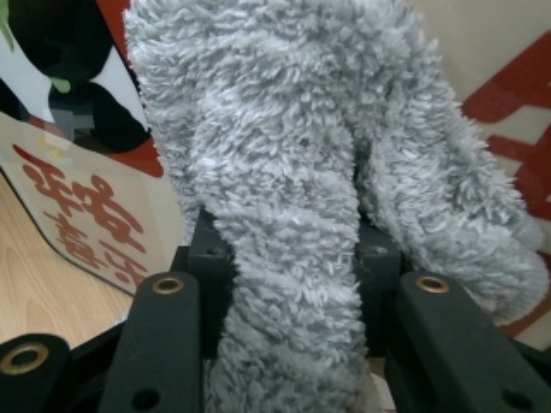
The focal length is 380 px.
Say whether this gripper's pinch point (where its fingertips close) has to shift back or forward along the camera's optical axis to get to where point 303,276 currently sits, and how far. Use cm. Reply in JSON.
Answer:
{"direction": "back", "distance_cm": 3.7}

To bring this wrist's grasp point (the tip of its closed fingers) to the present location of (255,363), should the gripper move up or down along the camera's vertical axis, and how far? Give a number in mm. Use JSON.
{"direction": "down", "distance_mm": 25}

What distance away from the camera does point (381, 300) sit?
0.080 metres

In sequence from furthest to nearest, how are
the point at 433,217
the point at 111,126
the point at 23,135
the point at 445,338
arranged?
the point at 23,135, the point at 111,126, the point at 433,217, the point at 445,338

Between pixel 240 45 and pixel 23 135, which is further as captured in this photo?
pixel 23 135

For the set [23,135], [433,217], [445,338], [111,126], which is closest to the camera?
[445,338]

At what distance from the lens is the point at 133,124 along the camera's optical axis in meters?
0.147

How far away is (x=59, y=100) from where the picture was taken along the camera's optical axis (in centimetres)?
15.7

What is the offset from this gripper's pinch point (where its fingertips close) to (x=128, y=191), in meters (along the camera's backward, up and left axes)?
(-0.070, 0.014, 0.074)

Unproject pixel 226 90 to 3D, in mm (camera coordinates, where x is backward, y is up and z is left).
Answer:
(-77, 24, 10)

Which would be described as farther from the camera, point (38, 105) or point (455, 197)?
point (38, 105)

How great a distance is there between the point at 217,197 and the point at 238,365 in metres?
0.035

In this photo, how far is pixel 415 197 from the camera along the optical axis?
84 mm

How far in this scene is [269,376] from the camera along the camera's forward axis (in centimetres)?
7.5

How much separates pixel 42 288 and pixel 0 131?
0.499ft

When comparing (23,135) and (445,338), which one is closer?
(445,338)

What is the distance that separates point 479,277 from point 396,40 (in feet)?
0.179

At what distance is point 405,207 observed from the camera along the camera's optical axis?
84 mm

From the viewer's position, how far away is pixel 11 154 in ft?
0.696

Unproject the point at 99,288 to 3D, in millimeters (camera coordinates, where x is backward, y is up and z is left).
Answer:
(-291, -66, 143)

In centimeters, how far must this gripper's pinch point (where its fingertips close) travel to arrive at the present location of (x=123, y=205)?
11.5

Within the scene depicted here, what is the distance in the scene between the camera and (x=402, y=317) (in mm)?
72

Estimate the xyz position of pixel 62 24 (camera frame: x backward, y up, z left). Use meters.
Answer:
(-0.128, 0.065, 0.076)

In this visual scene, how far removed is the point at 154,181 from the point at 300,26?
115mm

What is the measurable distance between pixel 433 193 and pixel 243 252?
0.043 m

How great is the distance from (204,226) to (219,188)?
0.036 feet

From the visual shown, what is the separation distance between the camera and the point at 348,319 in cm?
7.5
